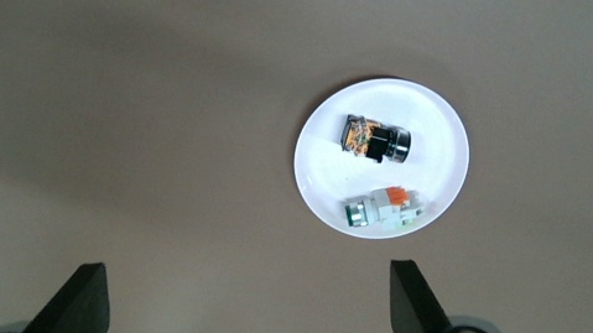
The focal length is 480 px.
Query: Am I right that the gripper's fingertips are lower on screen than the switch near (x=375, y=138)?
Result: yes
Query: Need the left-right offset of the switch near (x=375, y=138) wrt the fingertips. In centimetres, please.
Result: 11 to the right
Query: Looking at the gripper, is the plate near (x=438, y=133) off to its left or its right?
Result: right
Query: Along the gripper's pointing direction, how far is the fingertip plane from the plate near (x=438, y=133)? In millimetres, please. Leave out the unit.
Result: 340
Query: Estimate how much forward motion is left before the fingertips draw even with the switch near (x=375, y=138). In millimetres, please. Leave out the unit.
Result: 320
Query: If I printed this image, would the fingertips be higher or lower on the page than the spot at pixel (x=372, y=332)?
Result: higher
